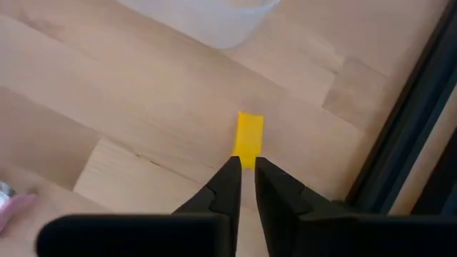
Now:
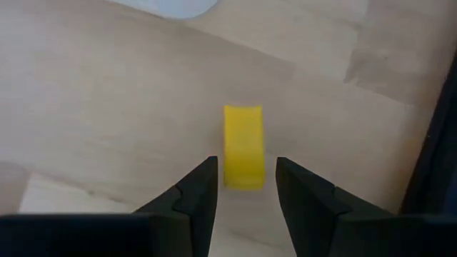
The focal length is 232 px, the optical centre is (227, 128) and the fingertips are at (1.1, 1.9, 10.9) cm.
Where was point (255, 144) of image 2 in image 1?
[256, 141]
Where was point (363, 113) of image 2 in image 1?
[330, 130]
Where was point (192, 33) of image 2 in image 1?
[224, 60]
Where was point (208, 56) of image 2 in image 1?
[232, 76]
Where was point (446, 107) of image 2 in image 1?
[384, 135]
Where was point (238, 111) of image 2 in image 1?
[247, 116]
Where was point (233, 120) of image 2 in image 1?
[243, 122]
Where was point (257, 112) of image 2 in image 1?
[260, 119]
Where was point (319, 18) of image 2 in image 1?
[311, 62]
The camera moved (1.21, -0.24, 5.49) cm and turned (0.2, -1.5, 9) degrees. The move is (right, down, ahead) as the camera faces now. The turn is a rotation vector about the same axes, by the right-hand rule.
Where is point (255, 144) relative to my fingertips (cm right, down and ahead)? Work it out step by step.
Match in image 1: (256, 141)
Lens distortion: small
With the camera's turn undone = (256, 141) rotated by (-0.2, 1.5, -9) degrees = (264, 137)
Parallax in x = 264 − 255 = 9 px, too small to triangulate
Depth by eye ≈ 10.1 cm
Right of the camera = (x − centre x) × depth / focal length = (255 − 227) × 10.1 / 232 = 1.2 cm
Down from the camera = (y − centre y) × depth / focal length = (144 − 128) × 10.1 / 232 = 0.7 cm
Offset = (right, down, depth) − fingertips = (1.2, 0.7, 10.1) − (1.1, 1.9, 10.9) = (0.1, -1.2, -0.8) cm
Would the fingertips close on that exact spot? maybe
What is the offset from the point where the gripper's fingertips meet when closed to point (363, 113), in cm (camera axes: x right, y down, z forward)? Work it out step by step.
Match in image 1: (330, 130)
Lens distortion: small
With the camera's turn undone = (330, 130) rotated by (-0.2, 1.5, -9) degrees = (336, 114)
Parallax in x = 336 − 363 = -27 px
Pixels from centre = 336 − 227 = 109 px
Depth = (focal length × move right − pixels from centre × move ahead) / parallax = (232 × 1.21 − 109 × 5.49) / (-27) = (280.72 − 598.41) / (-27) = -317.69 / (-27) = 11.8 cm
Right of the camera = (x − centre x) × depth / focal length = (363 − 227) × 11.8 / 232 = 6.9 cm
Down from the camera = (y − centre y) × depth / focal length = (113 − 128) × 11.8 / 232 = -0.8 cm
Offset = (right, down, depth) − fingertips = (6.9, -0.8, 11.8) − (1.1, 1.9, 10.9) = (5.8, -2.7, 0.9) cm
Would the fingertips close on that exact spot? no
